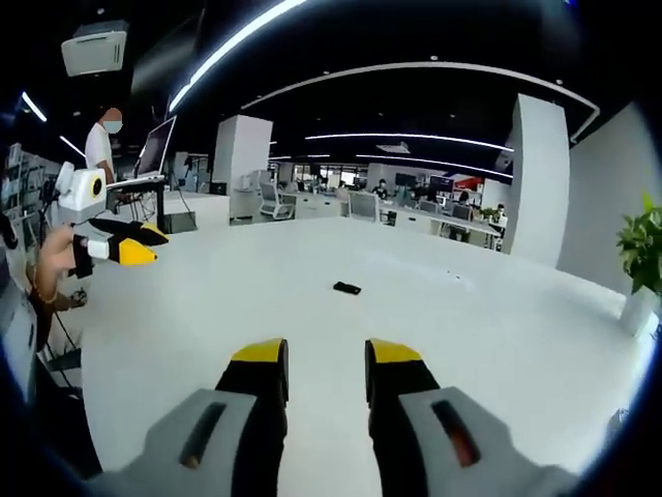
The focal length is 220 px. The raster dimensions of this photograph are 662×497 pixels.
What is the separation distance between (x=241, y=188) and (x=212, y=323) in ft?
15.343

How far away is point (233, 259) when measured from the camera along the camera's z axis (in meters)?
0.419

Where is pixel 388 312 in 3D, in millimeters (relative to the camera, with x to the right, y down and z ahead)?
(82, 91, 289)

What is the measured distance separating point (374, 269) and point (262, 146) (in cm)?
515.7

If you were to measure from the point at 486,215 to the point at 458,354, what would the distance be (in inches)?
183.25

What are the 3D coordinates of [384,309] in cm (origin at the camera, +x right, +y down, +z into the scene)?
(7.8, 8.8, 29.7)

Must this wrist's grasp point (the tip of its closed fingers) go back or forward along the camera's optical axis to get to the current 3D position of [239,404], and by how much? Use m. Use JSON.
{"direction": "back", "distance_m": 0.074}

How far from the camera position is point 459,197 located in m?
4.237

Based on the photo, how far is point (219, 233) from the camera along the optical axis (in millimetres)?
614

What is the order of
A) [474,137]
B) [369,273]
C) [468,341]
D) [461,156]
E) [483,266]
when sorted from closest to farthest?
[468,341]
[369,273]
[483,266]
[474,137]
[461,156]

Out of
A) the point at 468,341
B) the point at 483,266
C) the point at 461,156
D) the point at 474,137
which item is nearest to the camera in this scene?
the point at 468,341

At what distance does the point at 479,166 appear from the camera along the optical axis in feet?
12.807

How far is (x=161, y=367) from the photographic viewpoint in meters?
0.129

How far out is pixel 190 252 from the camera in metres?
0.424

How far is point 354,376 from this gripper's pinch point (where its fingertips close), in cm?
7.4

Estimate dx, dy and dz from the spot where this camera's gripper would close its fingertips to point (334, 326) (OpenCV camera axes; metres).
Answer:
(-0.006, 0.038, 0.118)

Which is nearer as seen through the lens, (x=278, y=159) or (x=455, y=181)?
(x=455, y=181)

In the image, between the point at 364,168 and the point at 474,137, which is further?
the point at 364,168

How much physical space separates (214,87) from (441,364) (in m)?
4.678

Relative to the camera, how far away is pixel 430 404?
0.174 feet

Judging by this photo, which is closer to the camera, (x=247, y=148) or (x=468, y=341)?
(x=468, y=341)

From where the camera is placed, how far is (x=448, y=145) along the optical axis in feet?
13.474

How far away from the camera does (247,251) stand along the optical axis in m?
0.480

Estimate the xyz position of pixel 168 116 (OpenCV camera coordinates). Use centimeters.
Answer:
(-387.3, -313.4, 342.4)

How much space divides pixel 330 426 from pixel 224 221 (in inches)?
88.42

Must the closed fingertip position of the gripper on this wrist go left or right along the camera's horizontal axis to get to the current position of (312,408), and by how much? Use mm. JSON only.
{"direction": "left", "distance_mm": 24}

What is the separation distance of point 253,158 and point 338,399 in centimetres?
525.6
